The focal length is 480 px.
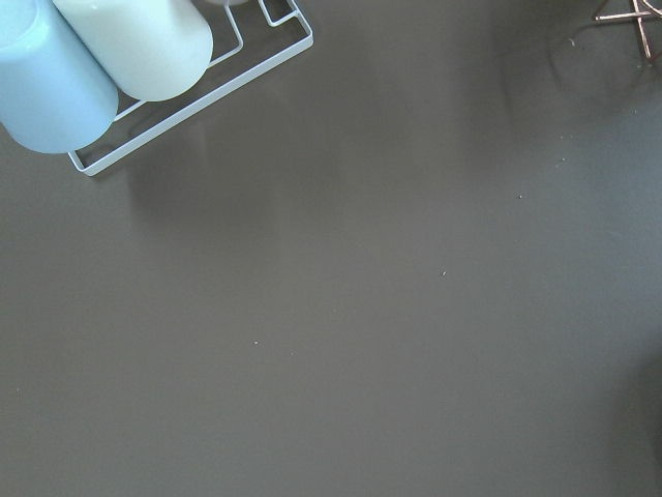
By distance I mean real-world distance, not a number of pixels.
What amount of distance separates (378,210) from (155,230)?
18.5 centimetres

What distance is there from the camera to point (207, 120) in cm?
41.2

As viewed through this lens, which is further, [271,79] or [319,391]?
[271,79]

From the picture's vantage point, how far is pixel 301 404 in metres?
0.379

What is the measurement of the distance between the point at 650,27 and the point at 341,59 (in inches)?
10.71

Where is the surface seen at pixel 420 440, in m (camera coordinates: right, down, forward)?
(0.069, 0.147, 0.374)

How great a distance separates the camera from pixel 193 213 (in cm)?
40.1

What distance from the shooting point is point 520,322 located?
38.5 centimetres

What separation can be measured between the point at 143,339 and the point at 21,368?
0.332 ft

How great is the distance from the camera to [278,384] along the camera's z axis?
381mm

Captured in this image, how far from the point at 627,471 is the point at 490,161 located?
26.6 centimetres

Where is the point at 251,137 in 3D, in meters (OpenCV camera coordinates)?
(-0.068, -0.097, 0.409)

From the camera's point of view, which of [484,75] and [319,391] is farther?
[484,75]

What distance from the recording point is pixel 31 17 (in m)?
0.258

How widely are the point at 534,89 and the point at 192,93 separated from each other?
29.3 centimetres

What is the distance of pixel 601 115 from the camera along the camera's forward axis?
408 mm

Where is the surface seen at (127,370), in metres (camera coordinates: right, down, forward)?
(-0.163, 0.095, 0.384)

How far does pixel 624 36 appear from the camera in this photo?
1.370 feet

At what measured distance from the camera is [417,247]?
39.5 centimetres

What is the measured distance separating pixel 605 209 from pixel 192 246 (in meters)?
0.342

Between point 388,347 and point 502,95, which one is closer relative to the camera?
point 388,347
